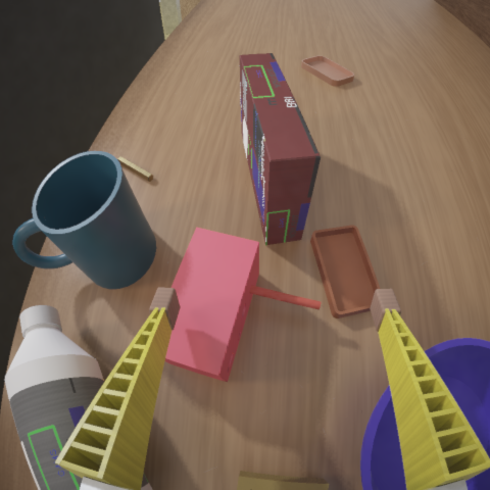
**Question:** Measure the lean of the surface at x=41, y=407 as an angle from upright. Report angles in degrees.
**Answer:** 77

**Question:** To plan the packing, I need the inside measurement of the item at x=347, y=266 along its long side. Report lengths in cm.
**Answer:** 6.5

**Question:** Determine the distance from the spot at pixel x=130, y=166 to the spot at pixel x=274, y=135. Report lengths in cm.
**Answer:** 17.0

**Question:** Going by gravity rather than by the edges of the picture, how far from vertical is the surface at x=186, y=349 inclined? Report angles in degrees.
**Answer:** 90

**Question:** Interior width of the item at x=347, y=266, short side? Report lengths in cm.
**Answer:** 3.4

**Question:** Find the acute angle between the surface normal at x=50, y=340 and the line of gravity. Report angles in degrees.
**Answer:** 54

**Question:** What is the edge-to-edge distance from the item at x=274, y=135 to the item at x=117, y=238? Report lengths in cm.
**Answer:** 8.7

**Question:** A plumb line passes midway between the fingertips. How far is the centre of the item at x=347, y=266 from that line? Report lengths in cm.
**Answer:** 7.3

